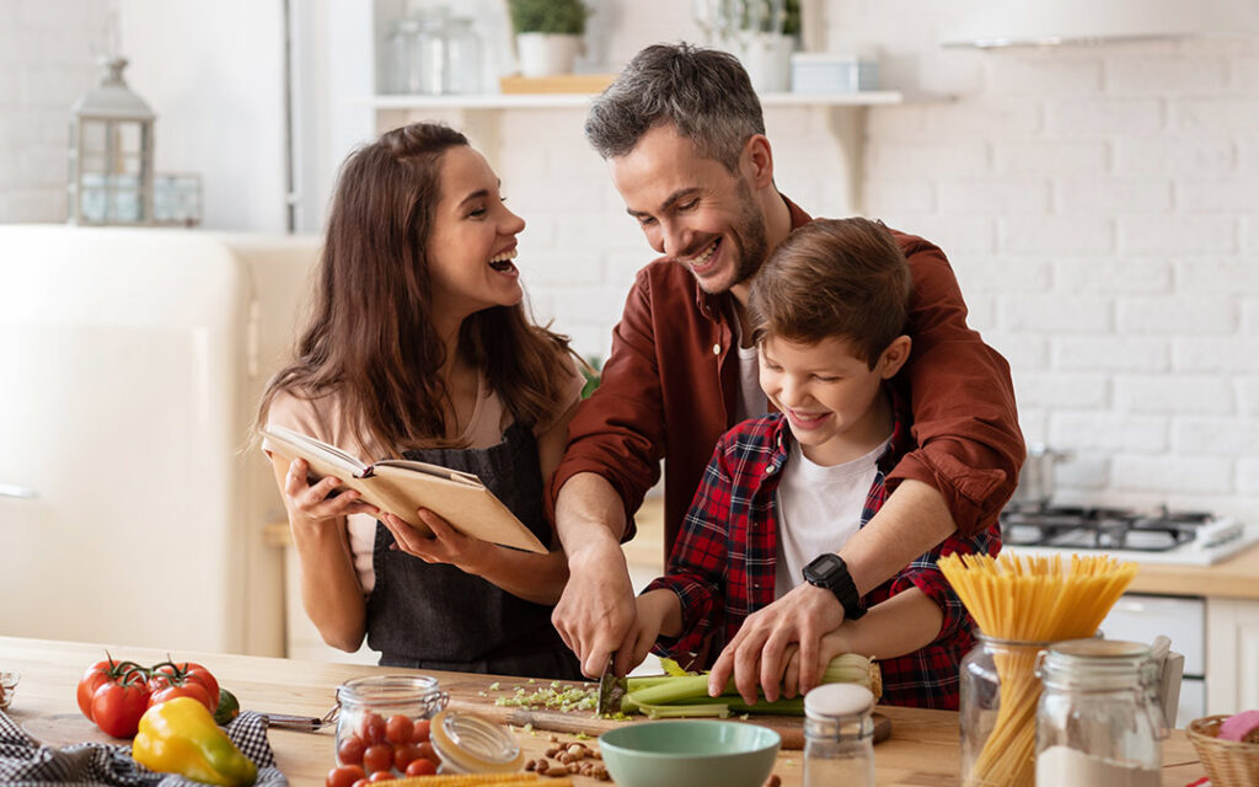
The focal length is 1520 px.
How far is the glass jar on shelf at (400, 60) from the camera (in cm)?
403.9
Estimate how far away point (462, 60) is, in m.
4.004
